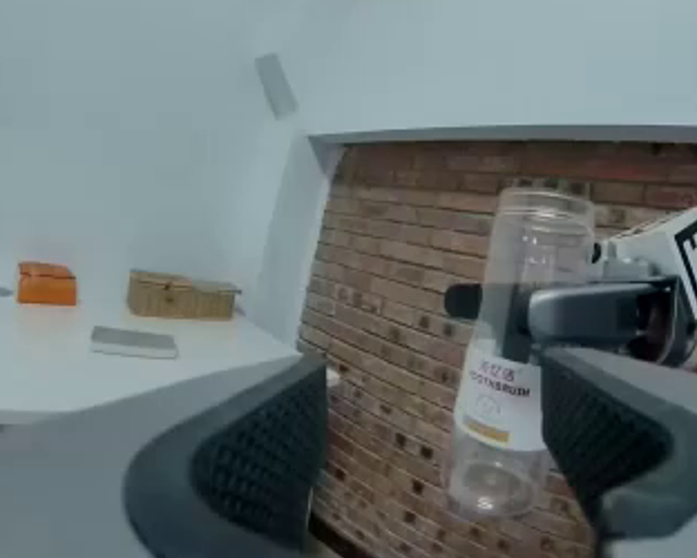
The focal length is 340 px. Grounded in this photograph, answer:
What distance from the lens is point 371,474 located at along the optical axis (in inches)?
40.39

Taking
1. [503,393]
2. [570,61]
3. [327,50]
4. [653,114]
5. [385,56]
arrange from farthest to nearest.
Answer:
[327,50], [385,56], [570,61], [653,114], [503,393]

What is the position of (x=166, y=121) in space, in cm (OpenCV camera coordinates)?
(-58.2, -44.6, 95.3)

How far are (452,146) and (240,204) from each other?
2.466 ft

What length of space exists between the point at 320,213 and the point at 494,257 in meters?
1.10

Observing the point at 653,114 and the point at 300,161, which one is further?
the point at 300,161

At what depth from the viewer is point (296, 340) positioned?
130.1 cm

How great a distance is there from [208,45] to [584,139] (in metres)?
1.16

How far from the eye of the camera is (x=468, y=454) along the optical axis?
0.21m

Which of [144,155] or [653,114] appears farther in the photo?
[144,155]

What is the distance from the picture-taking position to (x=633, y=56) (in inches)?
16.95

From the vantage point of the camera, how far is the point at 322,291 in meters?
1.22

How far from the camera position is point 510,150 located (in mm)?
764

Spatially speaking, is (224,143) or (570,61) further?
(224,143)

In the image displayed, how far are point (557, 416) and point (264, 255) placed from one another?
112.7 centimetres

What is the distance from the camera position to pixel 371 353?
3.434ft

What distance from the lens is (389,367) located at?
99.8 cm

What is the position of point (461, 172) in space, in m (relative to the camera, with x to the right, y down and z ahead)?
(0.308, -0.292, 0.866)

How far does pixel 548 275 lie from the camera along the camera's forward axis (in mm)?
167

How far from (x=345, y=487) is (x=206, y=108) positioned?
130.1cm

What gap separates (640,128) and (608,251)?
1.710 feet

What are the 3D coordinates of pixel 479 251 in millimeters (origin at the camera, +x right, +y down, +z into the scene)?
(332, -64, 823)

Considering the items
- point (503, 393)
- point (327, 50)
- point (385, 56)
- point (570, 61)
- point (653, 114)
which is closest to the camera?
point (503, 393)
